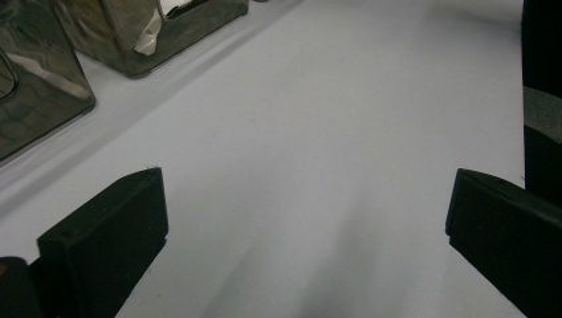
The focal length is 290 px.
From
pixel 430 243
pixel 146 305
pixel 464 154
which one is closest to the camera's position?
pixel 146 305

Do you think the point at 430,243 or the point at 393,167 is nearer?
the point at 430,243

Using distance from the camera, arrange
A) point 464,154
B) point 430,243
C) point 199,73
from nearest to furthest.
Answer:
point 430,243
point 464,154
point 199,73

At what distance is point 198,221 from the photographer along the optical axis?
147mm

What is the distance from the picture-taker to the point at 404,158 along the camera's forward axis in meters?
0.19

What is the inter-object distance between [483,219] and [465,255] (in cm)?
1.3

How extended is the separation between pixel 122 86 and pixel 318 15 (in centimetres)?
21.1

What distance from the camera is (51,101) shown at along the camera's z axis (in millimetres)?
162

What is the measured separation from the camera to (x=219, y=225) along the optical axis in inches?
5.79

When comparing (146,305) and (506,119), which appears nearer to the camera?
(146,305)

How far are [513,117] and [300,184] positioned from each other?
7.54 inches

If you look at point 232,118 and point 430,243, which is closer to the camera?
point 430,243

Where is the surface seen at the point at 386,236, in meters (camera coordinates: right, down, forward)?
(0.056, 0.041, 0.153)

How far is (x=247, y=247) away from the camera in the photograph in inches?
5.57

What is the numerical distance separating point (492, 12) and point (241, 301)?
0.44 m

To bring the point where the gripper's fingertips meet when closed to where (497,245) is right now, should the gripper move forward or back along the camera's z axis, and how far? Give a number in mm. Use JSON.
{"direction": "back", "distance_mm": 41}

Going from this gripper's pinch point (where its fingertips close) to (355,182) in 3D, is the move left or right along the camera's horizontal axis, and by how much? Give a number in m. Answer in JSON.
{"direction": "right", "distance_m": 0.035}

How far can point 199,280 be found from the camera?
13.0 centimetres

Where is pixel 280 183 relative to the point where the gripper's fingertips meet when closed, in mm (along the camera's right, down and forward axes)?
(-10, 7, 53)

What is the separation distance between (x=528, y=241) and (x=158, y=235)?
91 millimetres

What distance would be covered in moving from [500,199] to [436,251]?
0.09 metres

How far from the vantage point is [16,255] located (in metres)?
0.13

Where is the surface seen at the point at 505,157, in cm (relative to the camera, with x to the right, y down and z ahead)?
(15.7, -0.2, 19.9)

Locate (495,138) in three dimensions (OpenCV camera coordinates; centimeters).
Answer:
(15.7, -1.5, 21.0)

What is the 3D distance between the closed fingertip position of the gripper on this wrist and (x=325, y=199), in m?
0.06

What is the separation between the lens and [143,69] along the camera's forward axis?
0.21 m

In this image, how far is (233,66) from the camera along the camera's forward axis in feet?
0.76
